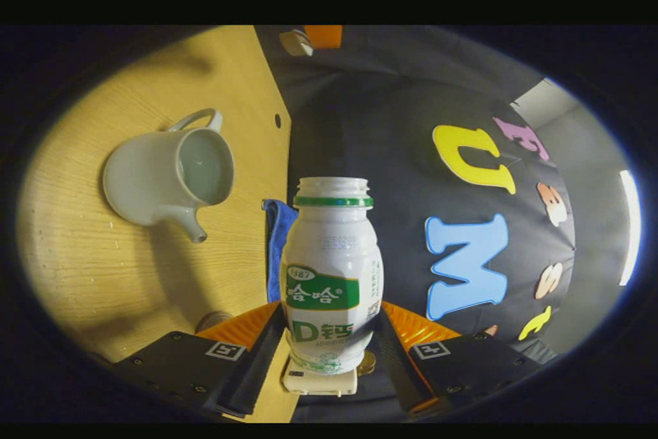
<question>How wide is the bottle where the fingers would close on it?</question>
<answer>5.6 centimeters.</answer>
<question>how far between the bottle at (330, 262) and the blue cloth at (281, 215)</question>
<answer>31.1 centimeters.</answer>
